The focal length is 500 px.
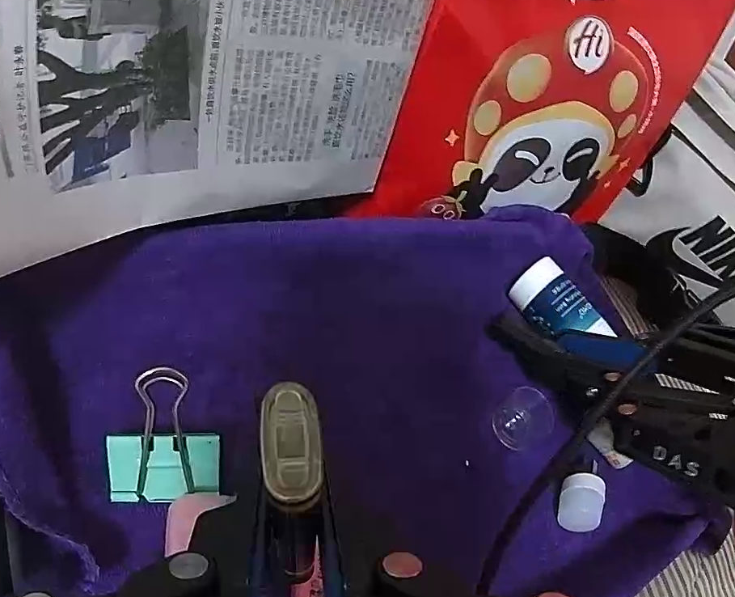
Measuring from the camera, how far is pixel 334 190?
9.05 inches

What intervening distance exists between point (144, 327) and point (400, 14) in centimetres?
17.1

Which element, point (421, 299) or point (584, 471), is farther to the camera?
point (421, 299)

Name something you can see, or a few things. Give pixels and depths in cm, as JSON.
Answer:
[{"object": "brass-coloured cap", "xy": [291, 454], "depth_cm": 10.3}, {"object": "newspaper", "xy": [105, 23], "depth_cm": 12.7}, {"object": "teal binder clip", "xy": [162, 464], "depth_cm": 15.4}, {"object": "purple towel", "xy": [378, 307], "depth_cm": 25.1}]

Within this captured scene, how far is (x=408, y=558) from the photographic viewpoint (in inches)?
3.05

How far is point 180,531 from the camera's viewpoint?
0.139 m

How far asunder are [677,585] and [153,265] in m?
0.328

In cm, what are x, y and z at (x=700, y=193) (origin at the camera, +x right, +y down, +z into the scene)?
(26.9, -8.8, 32.5)

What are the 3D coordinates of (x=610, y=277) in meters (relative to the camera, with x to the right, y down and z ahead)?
(0.199, -0.021, 0.370)

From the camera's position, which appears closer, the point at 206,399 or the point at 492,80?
the point at 206,399

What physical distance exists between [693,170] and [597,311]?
0.164 m

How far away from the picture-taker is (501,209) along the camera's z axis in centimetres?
28.8

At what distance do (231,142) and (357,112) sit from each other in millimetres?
57

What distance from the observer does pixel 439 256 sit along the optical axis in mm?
267

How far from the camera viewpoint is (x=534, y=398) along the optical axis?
0.250 m

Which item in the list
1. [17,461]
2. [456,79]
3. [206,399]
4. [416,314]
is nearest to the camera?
[17,461]

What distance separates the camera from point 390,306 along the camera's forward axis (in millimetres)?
255

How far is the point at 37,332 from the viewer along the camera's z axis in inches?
6.48
